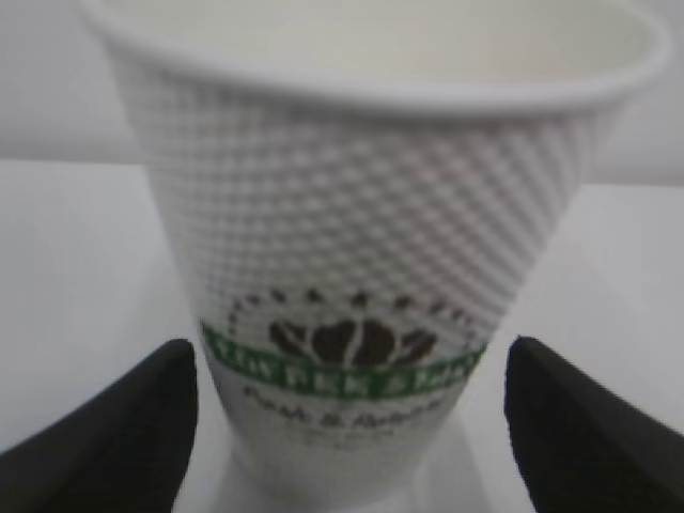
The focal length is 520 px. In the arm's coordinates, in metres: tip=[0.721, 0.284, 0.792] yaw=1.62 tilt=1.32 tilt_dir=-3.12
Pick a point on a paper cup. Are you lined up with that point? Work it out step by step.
Paper cup: pixel (364, 234)
Spot straight below the gripper: (335, 464)
Gap right in the picture ≈ -0.006 m (measured in the arm's xy plane; from this camera angle, the point appears right of the landing spot)
Gap up in the picture ≈ -0.026 m (measured in the arm's xy plane; from this camera angle, the point appears above the landing spot)
Picture right, in the arm's axes = (cos(yaw), sin(yaw)) = (cos(1.62), sin(1.62)) = (-0.049, 0.999)
Picture up, in the arm's axes = (-sin(yaw), cos(yaw)) = (-0.999, -0.049)
Move = gap right × picture right + gap up × picture up = -0.006 × (-0.049, 0.999) + (-0.026) × (-0.999, -0.049) = (0.026, -0.005) m
Goal = tip + move = (0.721, 0.284) + (0.026, -0.005) = (0.747, 0.279) m
Length of the move = √(0.026² + (-0.005)²) = 0.026 m
Lined up (within 0.02 m)? 0.026 ≥ 0.02, so no
